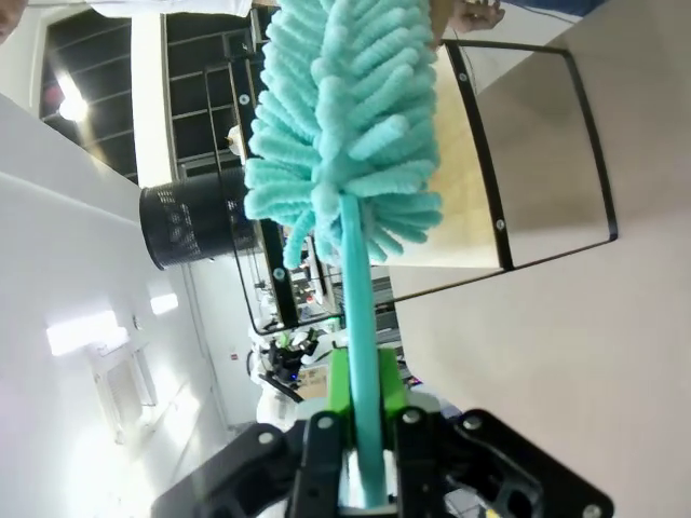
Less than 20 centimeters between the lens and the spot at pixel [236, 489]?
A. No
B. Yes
B
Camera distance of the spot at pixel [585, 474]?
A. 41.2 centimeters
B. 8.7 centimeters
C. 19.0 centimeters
A
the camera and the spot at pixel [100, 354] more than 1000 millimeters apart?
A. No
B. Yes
B
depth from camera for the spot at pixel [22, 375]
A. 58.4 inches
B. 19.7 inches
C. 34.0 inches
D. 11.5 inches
A
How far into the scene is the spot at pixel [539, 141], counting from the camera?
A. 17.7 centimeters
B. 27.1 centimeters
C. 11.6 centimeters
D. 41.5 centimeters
D
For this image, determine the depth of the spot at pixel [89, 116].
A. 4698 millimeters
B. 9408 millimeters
A
